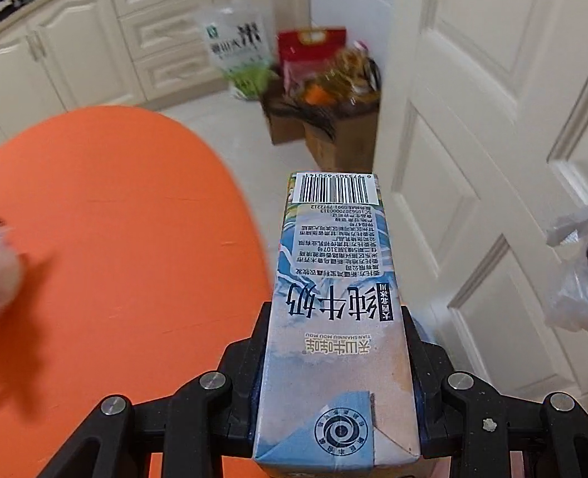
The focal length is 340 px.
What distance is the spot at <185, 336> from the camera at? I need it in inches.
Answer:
Its depth is about 8.1 in.
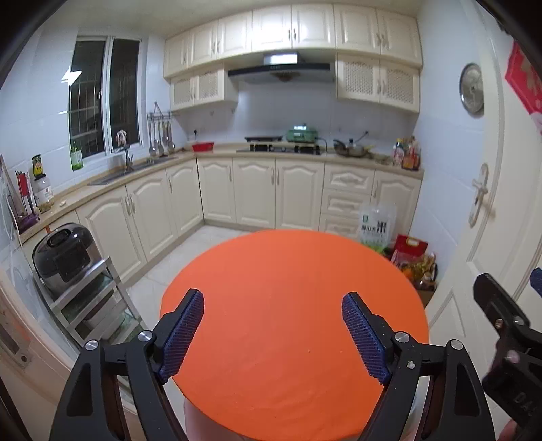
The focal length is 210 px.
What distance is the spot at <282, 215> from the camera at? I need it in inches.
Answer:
Its depth is about 81.9 in.
